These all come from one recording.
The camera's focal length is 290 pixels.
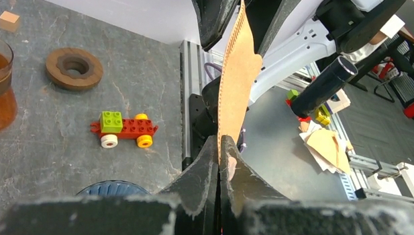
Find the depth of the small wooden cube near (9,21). 55.5 cm
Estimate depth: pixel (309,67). 110.1 cm
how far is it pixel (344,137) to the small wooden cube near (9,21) 91.9 cm
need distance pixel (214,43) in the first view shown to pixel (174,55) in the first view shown 62.0 cm
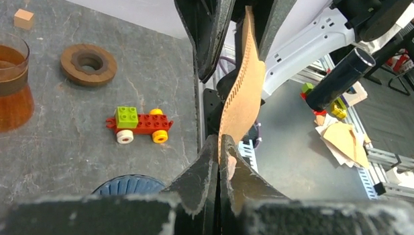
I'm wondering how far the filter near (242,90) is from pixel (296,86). 78.5 cm
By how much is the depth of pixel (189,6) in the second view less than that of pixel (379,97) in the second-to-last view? 334.4 cm
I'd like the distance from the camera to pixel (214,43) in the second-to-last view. 16.7 cm
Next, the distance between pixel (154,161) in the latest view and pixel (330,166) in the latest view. 46.4 cm
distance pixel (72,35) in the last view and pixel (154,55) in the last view 17.7 cm
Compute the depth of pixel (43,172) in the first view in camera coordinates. 45.2 cm
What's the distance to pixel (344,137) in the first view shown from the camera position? 90.8 cm
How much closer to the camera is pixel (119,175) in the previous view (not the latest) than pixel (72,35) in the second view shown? 10.8 cm
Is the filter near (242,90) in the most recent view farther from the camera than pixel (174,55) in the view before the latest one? no
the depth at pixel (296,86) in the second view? 89.4 cm
